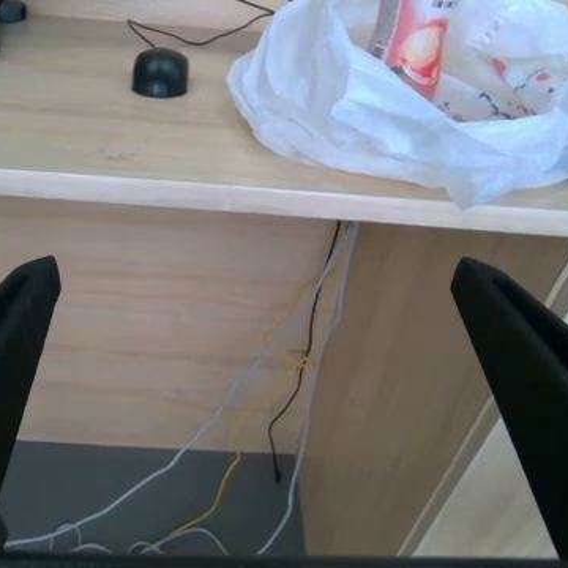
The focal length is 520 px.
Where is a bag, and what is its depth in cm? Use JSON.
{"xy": [328, 108], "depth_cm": 30.0}
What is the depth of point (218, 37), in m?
0.666
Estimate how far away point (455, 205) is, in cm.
31.7
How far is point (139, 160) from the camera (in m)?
0.338
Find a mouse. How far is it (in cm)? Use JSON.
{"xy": [156, 76], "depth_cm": 45.6}
